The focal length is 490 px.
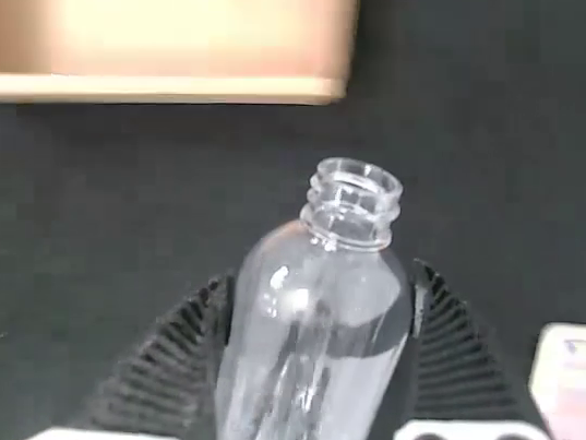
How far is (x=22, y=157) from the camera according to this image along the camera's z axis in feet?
0.779

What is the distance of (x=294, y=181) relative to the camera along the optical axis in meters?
0.254

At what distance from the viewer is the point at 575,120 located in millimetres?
262

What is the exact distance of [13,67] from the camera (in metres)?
0.229

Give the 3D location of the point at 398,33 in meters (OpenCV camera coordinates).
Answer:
(0.053, -0.093, 0.246)

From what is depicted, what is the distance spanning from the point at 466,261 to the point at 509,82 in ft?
0.318

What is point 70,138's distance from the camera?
0.784 feet

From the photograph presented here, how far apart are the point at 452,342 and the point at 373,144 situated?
0.164m

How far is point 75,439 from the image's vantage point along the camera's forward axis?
0.258 ft

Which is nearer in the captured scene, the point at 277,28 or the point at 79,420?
the point at 79,420

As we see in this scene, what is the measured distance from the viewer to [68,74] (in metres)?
0.233

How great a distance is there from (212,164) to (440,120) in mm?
120

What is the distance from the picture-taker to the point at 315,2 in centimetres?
23.6

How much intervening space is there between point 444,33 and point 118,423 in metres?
0.232

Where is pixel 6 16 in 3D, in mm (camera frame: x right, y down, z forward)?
(-128, -91, 224)

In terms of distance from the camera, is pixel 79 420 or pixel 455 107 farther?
pixel 455 107

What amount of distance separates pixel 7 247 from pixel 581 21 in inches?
12.21

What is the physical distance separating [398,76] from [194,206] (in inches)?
4.82

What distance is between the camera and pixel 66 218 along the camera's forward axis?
0.245 meters

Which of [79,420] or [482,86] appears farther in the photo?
[482,86]

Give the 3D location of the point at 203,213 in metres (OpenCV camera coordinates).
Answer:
(-0.045, -0.003, 0.252)
